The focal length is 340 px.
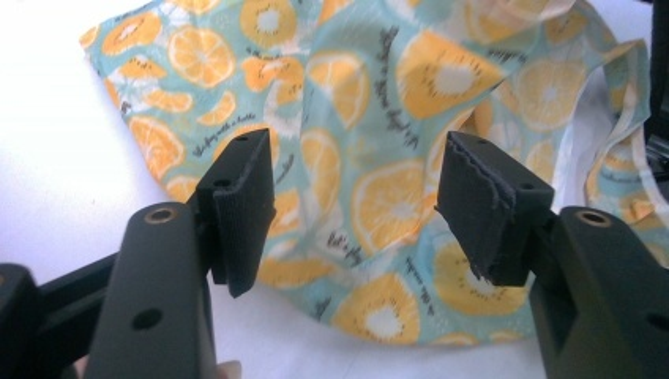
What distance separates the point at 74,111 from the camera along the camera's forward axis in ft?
0.778

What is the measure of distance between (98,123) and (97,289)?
207 mm

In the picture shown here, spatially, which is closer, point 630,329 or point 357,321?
point 630,329

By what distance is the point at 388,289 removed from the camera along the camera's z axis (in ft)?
0.585

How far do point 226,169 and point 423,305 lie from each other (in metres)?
0.135

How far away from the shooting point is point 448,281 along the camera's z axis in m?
0.183

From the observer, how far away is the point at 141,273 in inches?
2.41

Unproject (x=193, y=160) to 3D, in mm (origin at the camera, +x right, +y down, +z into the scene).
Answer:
(-86, -18, 208)

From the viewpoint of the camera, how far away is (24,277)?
0.200ft

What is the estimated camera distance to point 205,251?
82 millimetres

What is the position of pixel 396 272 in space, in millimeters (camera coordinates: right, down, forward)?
(32, 43, 179)

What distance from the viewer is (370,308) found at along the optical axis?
17.7 cm

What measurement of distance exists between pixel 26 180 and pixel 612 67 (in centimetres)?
42.1

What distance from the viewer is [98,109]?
0.785ft

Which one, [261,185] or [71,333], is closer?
[71,333]

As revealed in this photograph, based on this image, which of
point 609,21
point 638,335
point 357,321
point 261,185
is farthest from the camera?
point 609,21

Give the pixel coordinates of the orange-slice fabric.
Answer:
(355, 158)

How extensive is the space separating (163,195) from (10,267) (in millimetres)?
158
